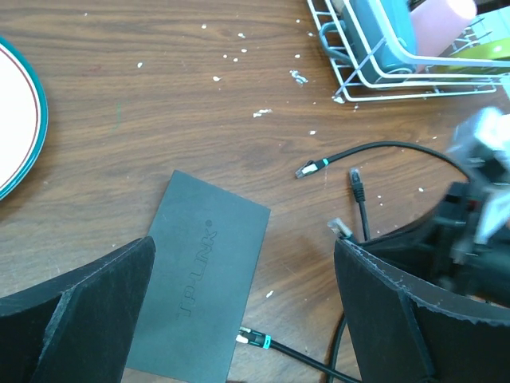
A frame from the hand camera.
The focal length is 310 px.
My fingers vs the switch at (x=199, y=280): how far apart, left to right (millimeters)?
Left by 42 millimeters.
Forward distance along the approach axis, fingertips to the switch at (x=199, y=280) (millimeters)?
38 millimeters.
